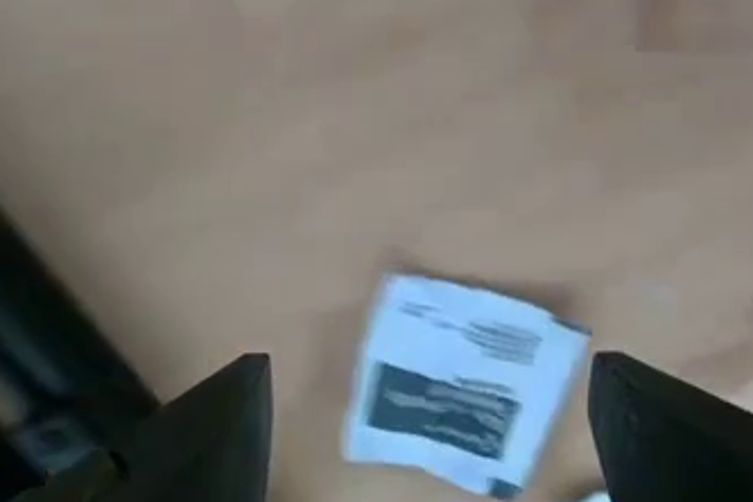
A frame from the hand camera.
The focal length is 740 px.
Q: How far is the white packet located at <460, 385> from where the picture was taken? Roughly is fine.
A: Roughly 17 centimeters
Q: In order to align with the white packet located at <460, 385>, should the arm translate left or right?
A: Right
